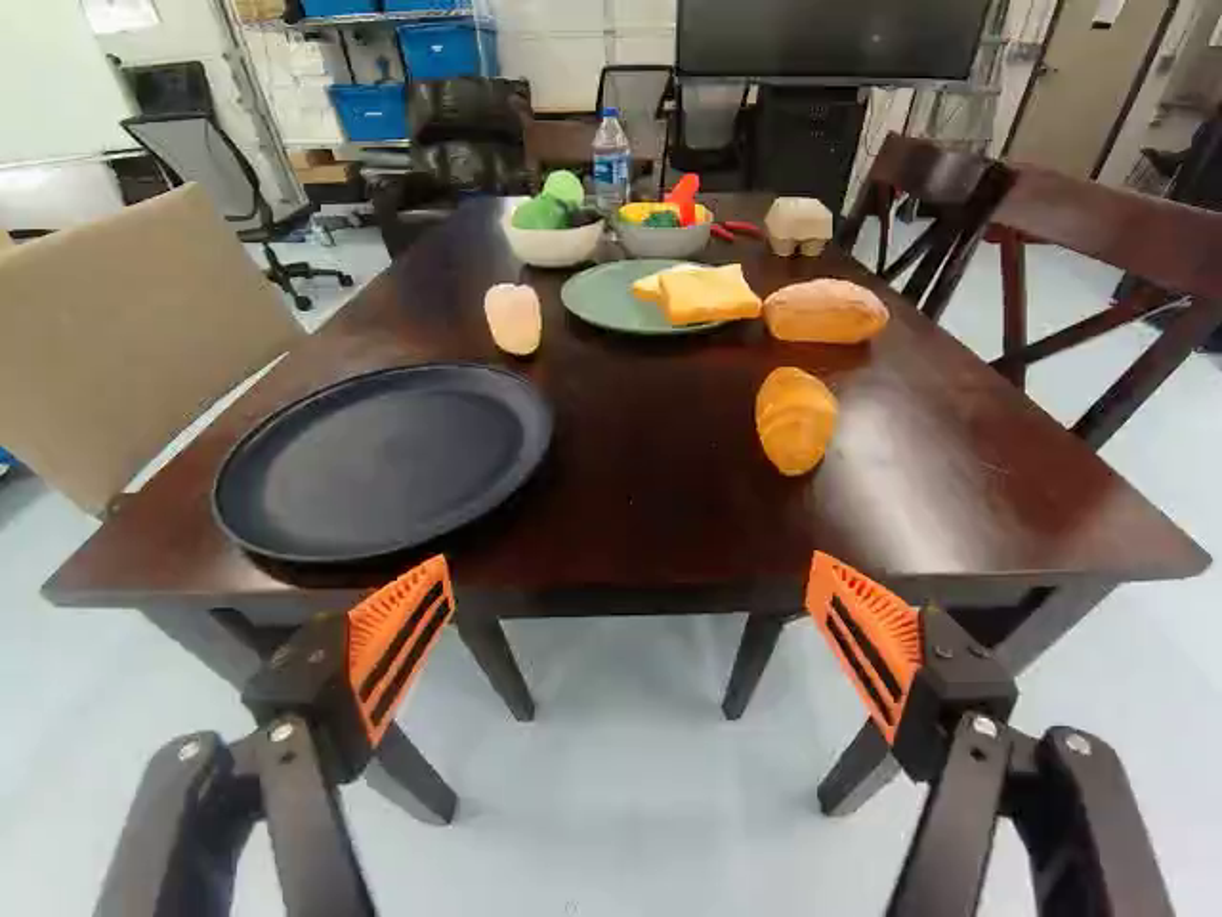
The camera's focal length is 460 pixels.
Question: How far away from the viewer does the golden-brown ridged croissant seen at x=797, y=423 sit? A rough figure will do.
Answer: roughly 0.35 meters

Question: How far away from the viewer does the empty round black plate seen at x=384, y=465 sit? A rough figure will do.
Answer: roughly 0.36 meters

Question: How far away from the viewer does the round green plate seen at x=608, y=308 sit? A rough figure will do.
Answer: roughly 0.60 meters

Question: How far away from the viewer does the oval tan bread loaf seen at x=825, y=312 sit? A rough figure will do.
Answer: roughly 0.50 meters

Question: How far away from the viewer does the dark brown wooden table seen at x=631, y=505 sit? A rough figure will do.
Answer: roughly 0.33 meters

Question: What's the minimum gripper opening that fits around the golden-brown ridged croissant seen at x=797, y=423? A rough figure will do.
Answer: roughly 0.06 meters

